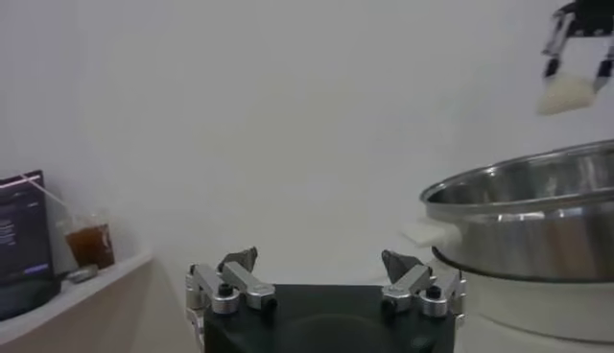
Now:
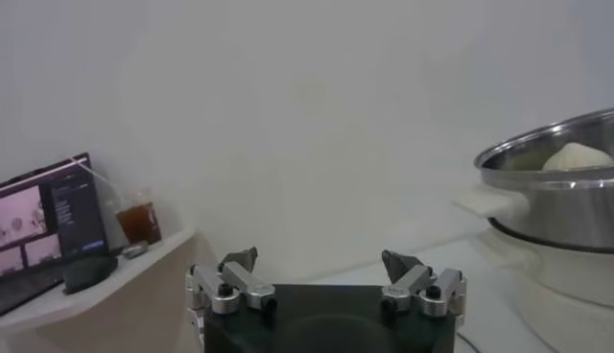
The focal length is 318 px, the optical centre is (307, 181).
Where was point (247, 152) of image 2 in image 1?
[211, 177]
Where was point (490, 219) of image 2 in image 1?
[433, 248]
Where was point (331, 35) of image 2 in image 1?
[298, 71]
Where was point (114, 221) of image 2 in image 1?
[63, 242]
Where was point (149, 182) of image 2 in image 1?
[106, 203]
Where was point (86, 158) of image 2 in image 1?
[39, 176]
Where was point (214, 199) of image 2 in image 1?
[174, 223]
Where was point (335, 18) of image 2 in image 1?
[302, 56]
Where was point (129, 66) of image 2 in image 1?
[95, 86]
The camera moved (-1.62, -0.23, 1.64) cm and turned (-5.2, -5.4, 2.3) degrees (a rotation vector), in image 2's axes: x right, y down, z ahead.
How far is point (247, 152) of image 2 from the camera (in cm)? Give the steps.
Same point in image 1: (211, 177)
Lens distortion: small
With the camera's turn undone = (211, 177) rotated by (5.2, 5.4, -2.3) degrees = (242, 152)
Parallax in x = 242 - 247 = -5 px, too small to triangulate
Depth by eye ≈ 72.2 cm
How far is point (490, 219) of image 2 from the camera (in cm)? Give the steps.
Same point in image 1: (433, 248)
Lens distortion: small
With the camera's turn undone = (433, 248) rotated by (5.2, 5.4, -2.3) degrees = (469, 215)
Parallax in x = 469 - 490 = -21 px
Pixels from centre = 469 - 307 = 162 px
Depth = (focal length × move right - pixels from centre × move ahead) / parallax = (318 × (-1.62) - 162 × 1.64) / (-21) = (-515.16 - 265.68) / (-21) = -780.84 / (-21) = 37.2 cm
